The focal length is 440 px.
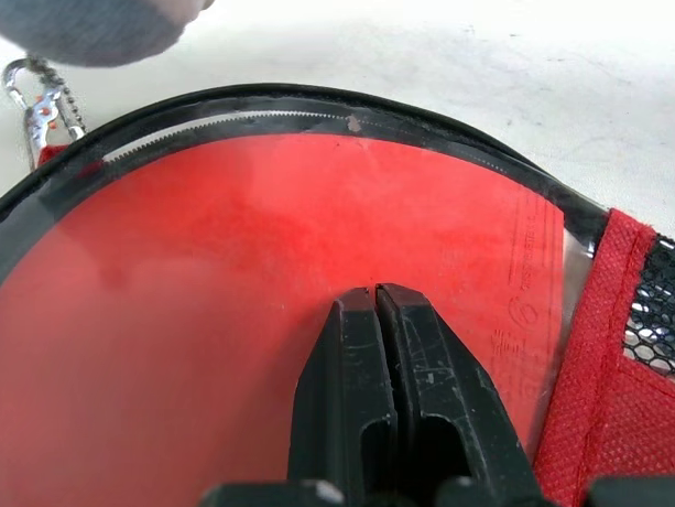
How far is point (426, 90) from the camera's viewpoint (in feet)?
0.615

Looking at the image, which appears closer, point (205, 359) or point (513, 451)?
point (513, 451)

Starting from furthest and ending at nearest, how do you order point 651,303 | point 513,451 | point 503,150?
point 503,150 → point 651,303 → point 513,451

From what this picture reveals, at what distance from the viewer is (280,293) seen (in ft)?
0.353

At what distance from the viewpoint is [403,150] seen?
0.444ft

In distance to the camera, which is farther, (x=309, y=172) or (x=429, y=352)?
(x=309, y=172)

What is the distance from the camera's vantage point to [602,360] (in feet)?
0.325

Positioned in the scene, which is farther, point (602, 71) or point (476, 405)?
point (602, 71)

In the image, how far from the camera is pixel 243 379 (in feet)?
0.311

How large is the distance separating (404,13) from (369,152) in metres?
0.128

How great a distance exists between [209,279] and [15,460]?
0.173 feet

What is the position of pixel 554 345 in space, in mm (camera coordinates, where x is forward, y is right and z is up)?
(103, 52, -22)

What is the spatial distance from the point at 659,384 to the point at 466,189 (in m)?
0.067

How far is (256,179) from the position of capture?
0.124m

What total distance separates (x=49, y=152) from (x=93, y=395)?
9.0 cm

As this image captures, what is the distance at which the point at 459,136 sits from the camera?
0.466 feet

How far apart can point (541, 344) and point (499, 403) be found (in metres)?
0.048

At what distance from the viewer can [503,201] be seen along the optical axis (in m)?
0.126

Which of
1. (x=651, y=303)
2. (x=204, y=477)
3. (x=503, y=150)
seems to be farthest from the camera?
(x=503, y=150)

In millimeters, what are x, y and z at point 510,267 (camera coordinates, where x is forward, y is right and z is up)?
(114, 45, -4)

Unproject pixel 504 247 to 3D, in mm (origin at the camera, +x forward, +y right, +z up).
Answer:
(117, 45, 2)

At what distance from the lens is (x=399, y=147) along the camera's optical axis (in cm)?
13.6

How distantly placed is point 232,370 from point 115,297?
0.116ft
